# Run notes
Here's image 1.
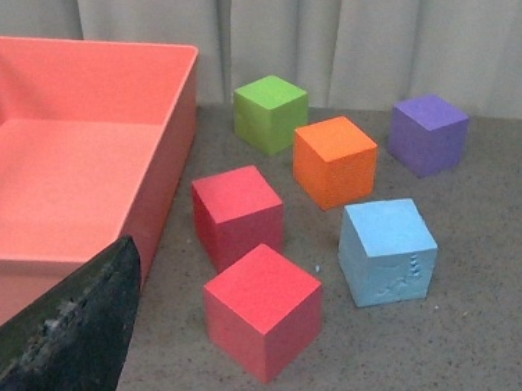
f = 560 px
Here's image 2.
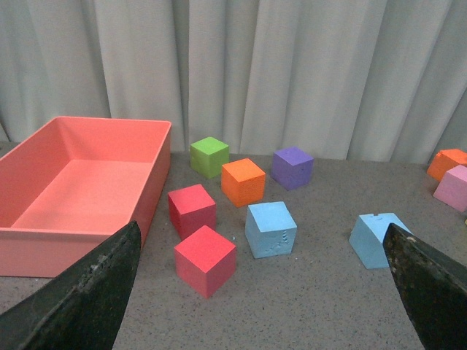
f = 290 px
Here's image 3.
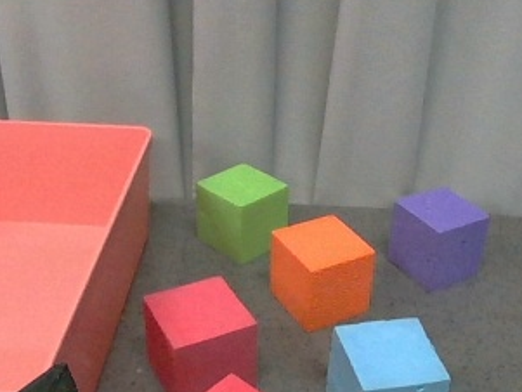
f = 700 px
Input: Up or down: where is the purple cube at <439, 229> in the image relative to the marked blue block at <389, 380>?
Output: Up
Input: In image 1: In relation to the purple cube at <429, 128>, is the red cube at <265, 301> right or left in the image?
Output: Left
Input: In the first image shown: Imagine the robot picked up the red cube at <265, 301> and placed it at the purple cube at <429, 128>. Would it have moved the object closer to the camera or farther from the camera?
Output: Farther
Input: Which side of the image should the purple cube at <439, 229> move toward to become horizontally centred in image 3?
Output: Left
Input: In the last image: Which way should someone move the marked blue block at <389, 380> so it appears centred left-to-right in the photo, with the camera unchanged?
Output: Left
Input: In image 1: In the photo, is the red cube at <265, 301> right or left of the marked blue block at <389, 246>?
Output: Left
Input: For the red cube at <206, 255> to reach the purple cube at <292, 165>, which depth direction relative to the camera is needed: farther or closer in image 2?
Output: Farther
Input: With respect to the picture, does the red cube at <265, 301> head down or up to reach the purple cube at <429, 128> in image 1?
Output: Up
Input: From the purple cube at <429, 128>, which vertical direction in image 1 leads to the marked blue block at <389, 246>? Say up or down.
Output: Down
